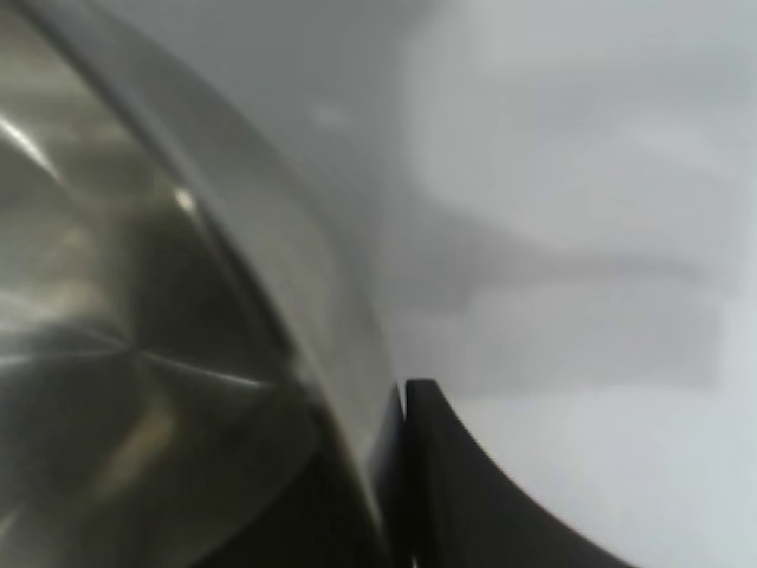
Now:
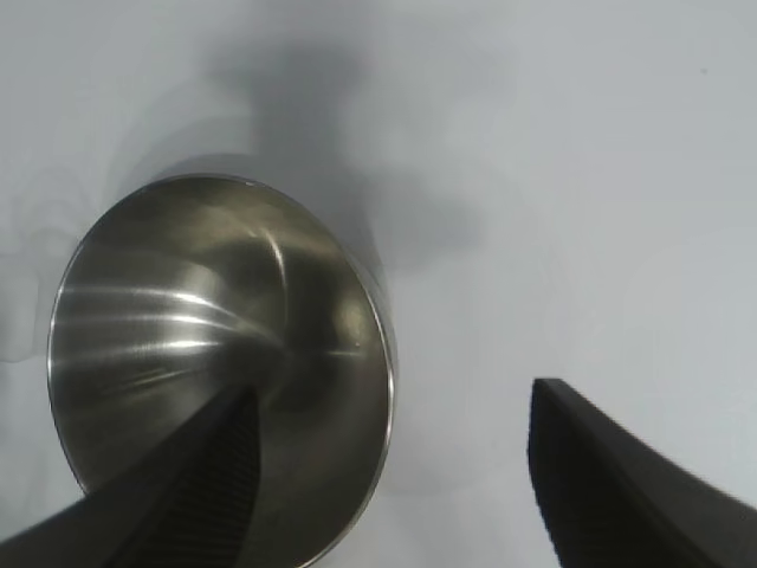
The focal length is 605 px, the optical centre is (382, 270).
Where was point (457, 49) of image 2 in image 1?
out of view
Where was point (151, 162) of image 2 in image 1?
out of view
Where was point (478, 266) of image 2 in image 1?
out of view
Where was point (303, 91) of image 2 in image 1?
out of view
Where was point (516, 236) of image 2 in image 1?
out of view
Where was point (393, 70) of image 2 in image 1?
out of view
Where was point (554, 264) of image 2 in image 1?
out of view
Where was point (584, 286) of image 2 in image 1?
out of view
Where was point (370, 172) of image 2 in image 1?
out of view
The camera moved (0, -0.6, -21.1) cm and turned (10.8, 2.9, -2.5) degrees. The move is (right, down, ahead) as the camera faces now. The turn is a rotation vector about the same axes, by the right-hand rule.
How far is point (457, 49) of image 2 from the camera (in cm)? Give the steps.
Same point in image 1: out of view, so can't triangulate
Depth by eye ≈ 29.1 cm
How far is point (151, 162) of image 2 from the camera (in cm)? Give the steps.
Same point in image 1: out of view, so can't triangulate
Depth by eye ≈ 33.3 cm
